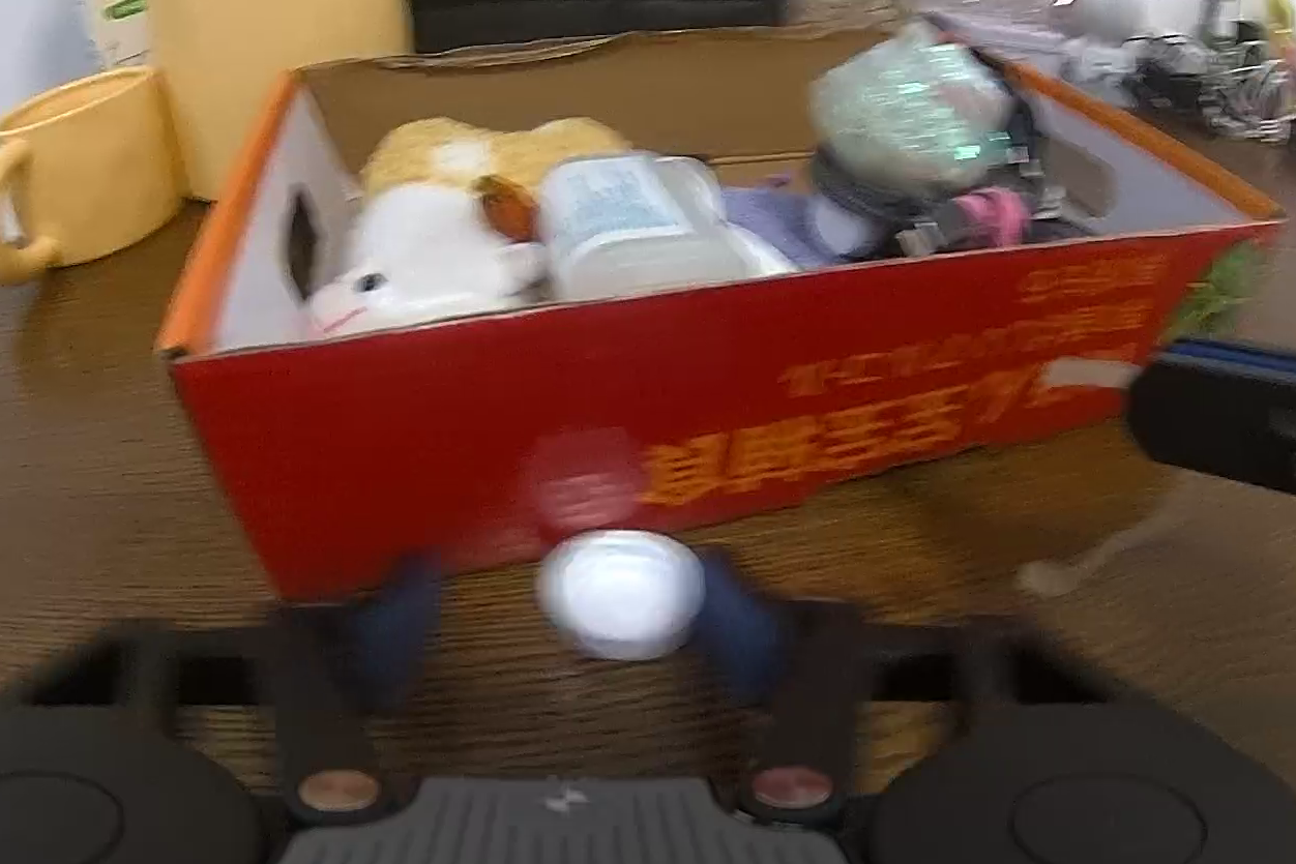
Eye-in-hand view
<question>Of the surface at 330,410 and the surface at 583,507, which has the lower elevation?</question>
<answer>surface at 583,507</answer>
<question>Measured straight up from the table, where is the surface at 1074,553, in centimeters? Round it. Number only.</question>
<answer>0</answer>
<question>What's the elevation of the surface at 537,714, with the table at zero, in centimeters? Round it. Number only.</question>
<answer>0</answer>
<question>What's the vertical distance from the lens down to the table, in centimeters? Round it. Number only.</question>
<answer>14</answer>
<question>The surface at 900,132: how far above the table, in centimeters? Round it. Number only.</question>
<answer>7</answer>
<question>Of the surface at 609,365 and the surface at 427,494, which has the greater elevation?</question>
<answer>surface at 609,365</answer>
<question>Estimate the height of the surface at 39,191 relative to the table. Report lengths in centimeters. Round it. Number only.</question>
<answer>4</answer>
